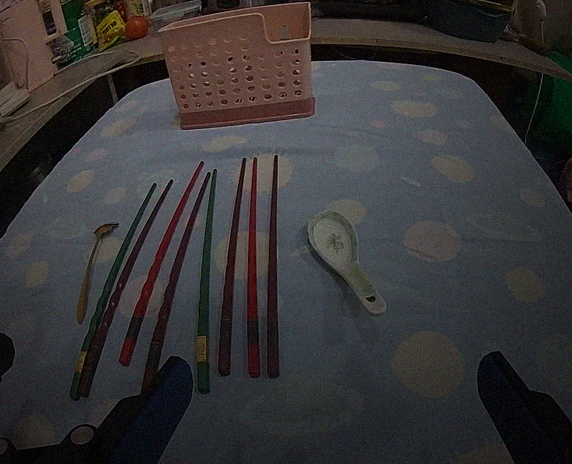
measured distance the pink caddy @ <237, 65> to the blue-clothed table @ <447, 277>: 33.3 cm.
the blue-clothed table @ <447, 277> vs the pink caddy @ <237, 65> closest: The blue-clothed table.
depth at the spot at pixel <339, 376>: 20.1 cm.
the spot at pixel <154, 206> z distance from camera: 34.5 cm.
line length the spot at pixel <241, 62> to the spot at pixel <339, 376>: 35.8 cm.
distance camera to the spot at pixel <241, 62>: 38.8 cm.
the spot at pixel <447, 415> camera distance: 17.1 cm.
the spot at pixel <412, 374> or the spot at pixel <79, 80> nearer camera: The spot at pixel <412, 374>.
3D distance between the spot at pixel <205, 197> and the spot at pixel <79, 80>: 48.6 cm.
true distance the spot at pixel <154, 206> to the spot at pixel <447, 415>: 31.8 cm.
